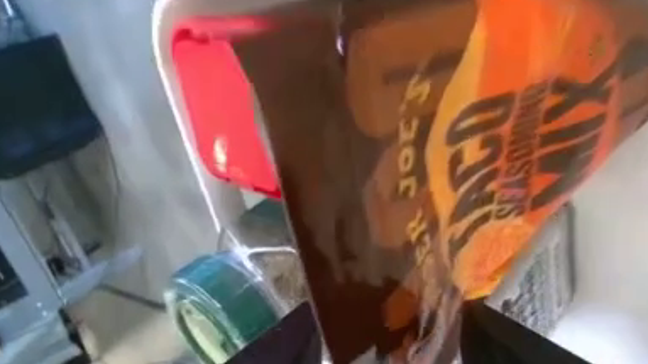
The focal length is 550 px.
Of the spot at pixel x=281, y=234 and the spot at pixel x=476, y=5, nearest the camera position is the spot at pixel x=476, y=5.
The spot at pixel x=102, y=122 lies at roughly 245.9 cm from the camera.
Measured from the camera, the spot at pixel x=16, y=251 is 247.2 cm away.
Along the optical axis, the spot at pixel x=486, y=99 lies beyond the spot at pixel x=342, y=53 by 2.5 cm.
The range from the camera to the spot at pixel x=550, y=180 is 12.4 cm.
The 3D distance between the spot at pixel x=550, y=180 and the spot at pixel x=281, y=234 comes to 7.8 cm.
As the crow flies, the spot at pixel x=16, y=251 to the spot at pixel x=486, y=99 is 278.3 cm.
